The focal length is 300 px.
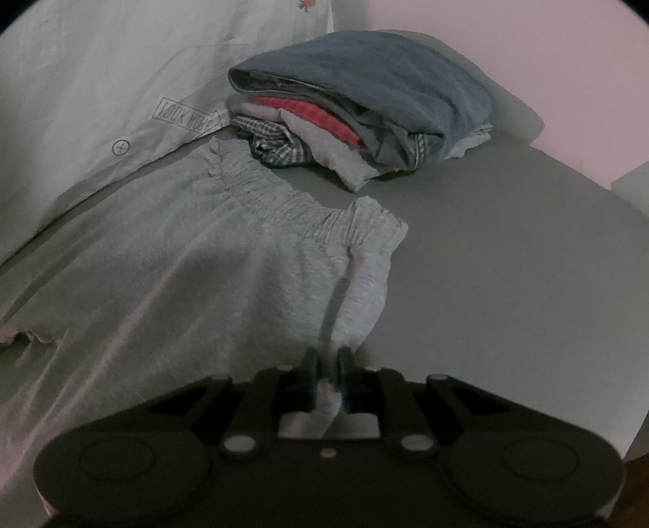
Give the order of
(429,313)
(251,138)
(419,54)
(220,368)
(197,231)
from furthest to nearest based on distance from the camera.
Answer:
1. (251,138)
2. (419,54)
3. (197,231)
4. (429,313)
5. (220,368)

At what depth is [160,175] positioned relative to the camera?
1.053 feet

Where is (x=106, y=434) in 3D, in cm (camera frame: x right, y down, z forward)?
(-5.0, 3.4, 4.7)

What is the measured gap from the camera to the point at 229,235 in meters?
0.224

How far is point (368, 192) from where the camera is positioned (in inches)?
10.86

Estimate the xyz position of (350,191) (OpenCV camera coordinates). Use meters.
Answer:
(0.019, -0.085, 0.280)

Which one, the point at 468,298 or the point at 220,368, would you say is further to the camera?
the point at 468,298

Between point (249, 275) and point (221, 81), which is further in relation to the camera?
point (221, 81)

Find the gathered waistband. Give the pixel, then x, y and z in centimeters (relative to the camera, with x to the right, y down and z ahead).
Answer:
[357, 227], at (1.7, -3.4, 18.8)

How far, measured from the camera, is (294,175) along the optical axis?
311 mm

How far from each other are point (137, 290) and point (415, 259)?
0.203 m

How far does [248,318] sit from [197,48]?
45.1 centimetres

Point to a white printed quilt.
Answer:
[101,81]

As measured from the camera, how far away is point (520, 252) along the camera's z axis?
205 mm

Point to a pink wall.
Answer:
(547, 61)

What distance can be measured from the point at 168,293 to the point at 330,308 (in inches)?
4.29

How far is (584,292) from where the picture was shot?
17.0 cm

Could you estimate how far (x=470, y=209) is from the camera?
246mm

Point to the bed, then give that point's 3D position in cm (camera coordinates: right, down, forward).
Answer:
(506,260), at (13.4, -1.6, 20.2)

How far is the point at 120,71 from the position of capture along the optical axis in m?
0.284

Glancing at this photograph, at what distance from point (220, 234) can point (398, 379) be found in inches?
7.47
